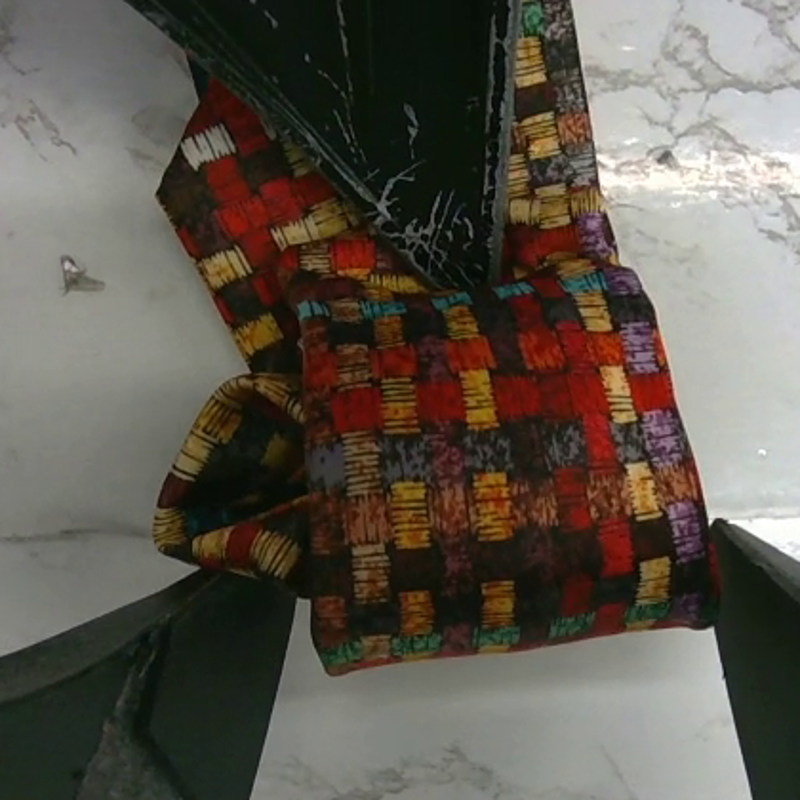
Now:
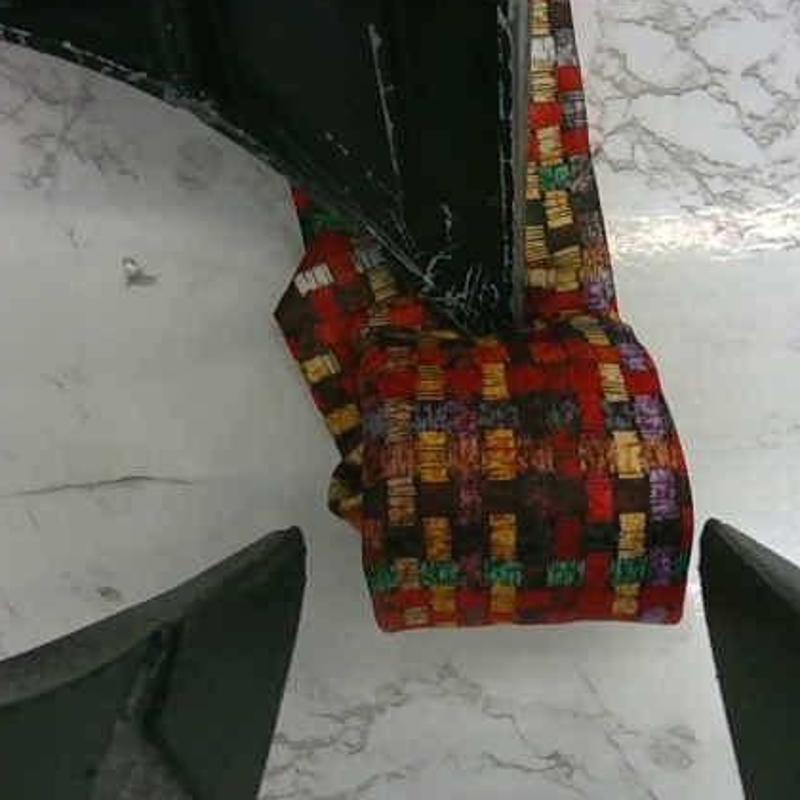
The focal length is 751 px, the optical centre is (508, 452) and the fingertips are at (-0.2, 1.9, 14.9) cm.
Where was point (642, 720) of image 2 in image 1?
out of view
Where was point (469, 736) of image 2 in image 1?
out of view
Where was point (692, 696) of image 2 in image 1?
[727, 781]
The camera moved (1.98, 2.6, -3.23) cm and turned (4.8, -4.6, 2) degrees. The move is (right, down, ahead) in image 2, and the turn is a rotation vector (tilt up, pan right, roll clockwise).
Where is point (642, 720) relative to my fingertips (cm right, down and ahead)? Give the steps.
Match in image 1: out of view, so can't triangulate
Estimated depth: about 19.7 cm
Right of the camera = (x - centre x) * depth / focal length = (642 - 508) * 19.7 / 751 = 3.5 cm
Down from the camera = (y - centre y) * depth / focal length = (720 - 452) * 19.7 / 751 = 7.0 cm
From the fingertips = (right, down, depth) - fingertips = (3.5, 7.0, 19.7) - (-0.2, 1.9, 14.9) = (3.7, 5.1, 4.8) cm
Would closing now pinch that exact spot? no
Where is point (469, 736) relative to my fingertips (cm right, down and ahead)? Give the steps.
Match in image 1: out of view, so can't triangulate
Estimated depth: about 19.9 cm
Right of the camera = (x - centre x) * depth / focal length = (469 - 508) * 19.9 / 751 = -1.0 cm
Down from the camera = (y - centre y) * depth / focal length = (736 - 452) * 19.9 / 751 = 7.5 cm
From the fingertips = (right, down, depth) - fingertips = (-1.0, 7.5, 19.9) - (-0.2, 1.9, 14.9) = (-0.8, 5.6, 5.0) cm
Would closing now pinch that exact spot? no
